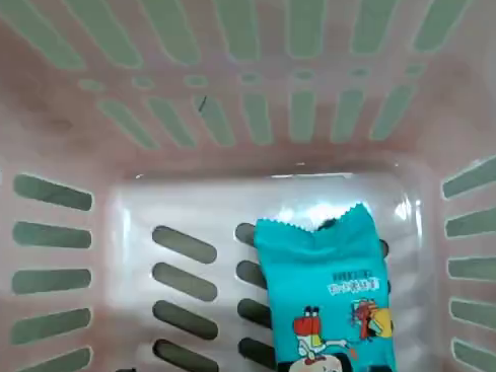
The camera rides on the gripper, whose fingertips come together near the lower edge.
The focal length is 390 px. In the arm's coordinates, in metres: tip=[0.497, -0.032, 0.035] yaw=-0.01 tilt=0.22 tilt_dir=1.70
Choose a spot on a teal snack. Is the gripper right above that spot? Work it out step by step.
Teal snack: pixel (328, 332)
Spot straight below the gripper: (263, 355)
Offset right in the picture ≈ 0.028 m
Offset up in the picture ≈ 0.015 m
Picture right, in the arm's axes = (cos(yaw), sin(yaw)) = (cos(-0.01), sin(-0.01)) = (1.000, -0.010)
Picture up, in the arm's axes = (-sin(yaw), cos(yaw)) = (0.010, 1.000)
Move = offset right × picture right + offset up × picture up = 0.028 × (1.000, -0.010) + 0.015 × (0.010, 1.000) = (0.028, 0.015) m
Target = tip + move = (0.497, -0.032) + (0.028, 0.015) = (0.525, -0.017) m
Distance to move = √(0.028² + 0.015²) = 0.032 m
Lined up (within 0.02 m)? 0.032 ≥ 0.02, so no
